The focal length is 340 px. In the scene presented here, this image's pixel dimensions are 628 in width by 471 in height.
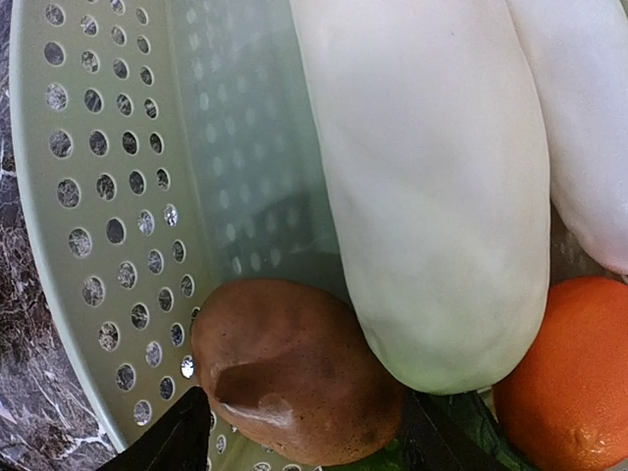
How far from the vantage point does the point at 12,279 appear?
0.653 feet

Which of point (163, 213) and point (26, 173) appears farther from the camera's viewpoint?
point (163, 213)

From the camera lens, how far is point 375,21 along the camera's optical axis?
2.50 inches

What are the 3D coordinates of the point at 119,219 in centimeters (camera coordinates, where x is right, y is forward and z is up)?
(-6.2, 10.1, 0.6)

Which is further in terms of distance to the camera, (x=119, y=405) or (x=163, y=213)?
(x=163, y=213)

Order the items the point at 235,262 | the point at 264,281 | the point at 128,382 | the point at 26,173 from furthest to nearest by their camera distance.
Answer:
the point at 235,262 → the point at 264,281 → the point at 128,382 → the point at 26,173

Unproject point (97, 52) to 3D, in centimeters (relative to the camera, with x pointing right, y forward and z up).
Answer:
(-7.2, 9.0, 6.4)

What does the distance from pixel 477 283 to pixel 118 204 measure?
109 millimetres

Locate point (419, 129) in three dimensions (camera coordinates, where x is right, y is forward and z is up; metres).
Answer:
(0.024, 0.065, 0.022)

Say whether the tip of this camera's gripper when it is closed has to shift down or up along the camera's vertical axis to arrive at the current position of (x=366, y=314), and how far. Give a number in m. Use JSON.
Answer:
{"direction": "up", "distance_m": 0.031}

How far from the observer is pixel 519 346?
7.9 centimetres

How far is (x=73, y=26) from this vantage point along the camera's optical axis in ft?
0.254

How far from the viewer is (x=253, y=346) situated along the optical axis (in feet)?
0.331

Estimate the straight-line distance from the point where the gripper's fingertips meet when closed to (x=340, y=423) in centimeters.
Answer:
1.4

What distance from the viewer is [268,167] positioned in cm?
13.7

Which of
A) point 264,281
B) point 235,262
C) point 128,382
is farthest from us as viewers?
point 235,262

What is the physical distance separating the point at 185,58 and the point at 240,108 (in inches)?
1.54

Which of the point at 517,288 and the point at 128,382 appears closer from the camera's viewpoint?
the point at 517,288

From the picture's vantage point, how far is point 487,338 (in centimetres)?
7.6

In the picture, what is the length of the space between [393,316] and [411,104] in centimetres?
5.1

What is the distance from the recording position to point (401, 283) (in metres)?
0.077

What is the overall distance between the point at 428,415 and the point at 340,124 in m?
0.076

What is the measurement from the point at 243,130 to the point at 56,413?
1.029ft

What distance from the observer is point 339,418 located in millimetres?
96

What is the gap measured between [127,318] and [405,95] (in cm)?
10.4

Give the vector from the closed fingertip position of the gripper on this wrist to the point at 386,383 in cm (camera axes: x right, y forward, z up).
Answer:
(2.7, 0.9, 0.3)

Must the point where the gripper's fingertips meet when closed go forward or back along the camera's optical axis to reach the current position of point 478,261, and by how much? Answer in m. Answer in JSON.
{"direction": "back", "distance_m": 0.023}
